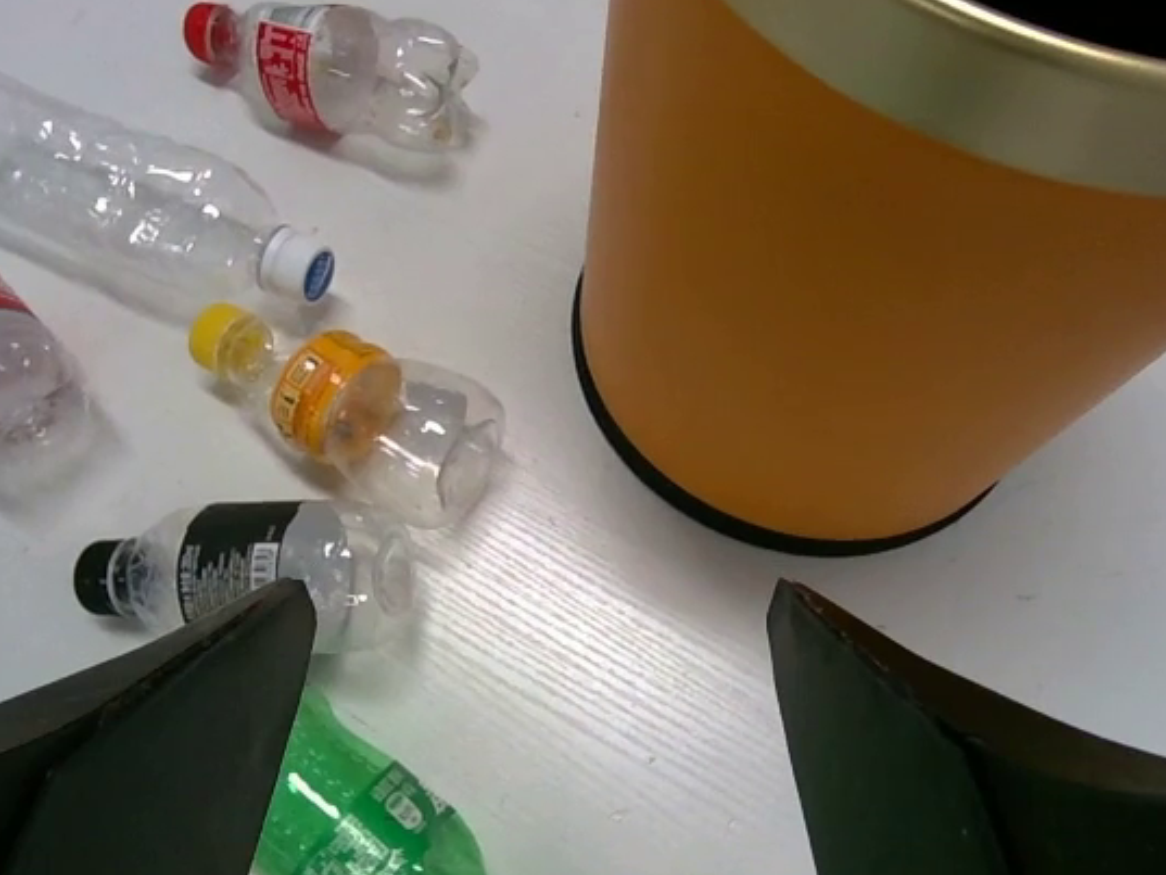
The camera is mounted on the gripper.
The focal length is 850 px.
### How wide is the yellow-capped bottle @ (x=409, y=430), so I know how far to open the claw?
53 millimeters

### Distance between the black-labelled bottle @ (x=200, y=559) and the red label @ (x=283, y=48) please
266 millimeters

### Of the green bottle @ (x=365, y=854) and the yellow-capped bottle @ (x=409, y=430), which sits deeper in the scene?
the yellow-capped bottle

### Camera-to-black-labelled bottle @ (x=200, y=559) range?
317 millimeters

### Along its longest axis, how long is the yellow-capped bottle @ (x=409, y=430)?
146 millimeters

### Estimate the true distance between the yellow-capped bottle @ (x=409, y=430) and the green bottle @ (x=365, y=854).
160 millimeters

